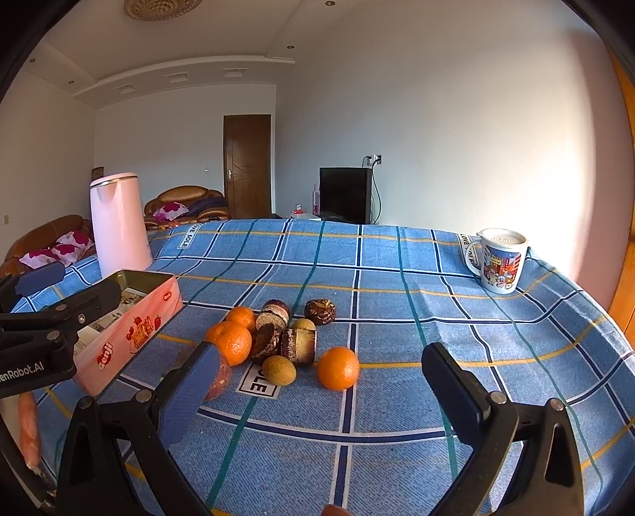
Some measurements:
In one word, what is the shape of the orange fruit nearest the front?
Round
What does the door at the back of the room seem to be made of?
Brown wood
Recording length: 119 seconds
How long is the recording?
119 seconds
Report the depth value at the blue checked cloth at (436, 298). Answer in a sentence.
Relative to the camera, the blue checked cloth at (436, 298) sits at a depth of 1.1 ft.
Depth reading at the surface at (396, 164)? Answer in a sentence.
Relative to the camera, the surface at (396, 164) sits at a depth of 5.0 ft.
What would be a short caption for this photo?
Robot grippers facing fruit on a table
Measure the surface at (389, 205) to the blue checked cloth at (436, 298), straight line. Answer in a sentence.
Measured point to point, the surface at (389, 205) and the blue checked cloth at (436, 298) are 4.9 ft apart.
